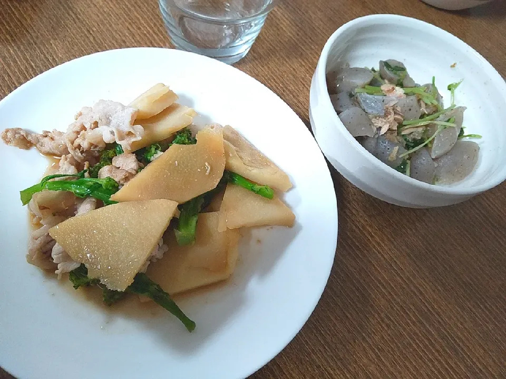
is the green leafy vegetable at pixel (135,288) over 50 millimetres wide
nope
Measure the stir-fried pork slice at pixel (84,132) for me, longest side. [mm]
roughly 92 millimetres
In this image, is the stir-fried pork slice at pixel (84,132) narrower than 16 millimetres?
nope
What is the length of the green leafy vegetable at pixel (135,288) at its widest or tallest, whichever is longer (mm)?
roughly 84 millimetres
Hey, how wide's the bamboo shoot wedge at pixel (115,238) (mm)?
roughly 49 millimetres
